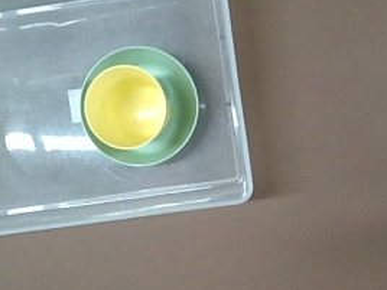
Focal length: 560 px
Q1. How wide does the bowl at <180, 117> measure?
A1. Looks like 11.3 cm.

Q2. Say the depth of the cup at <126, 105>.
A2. It's 53.9 cm away.

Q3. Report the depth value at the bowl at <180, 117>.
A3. About 55.4 cm.

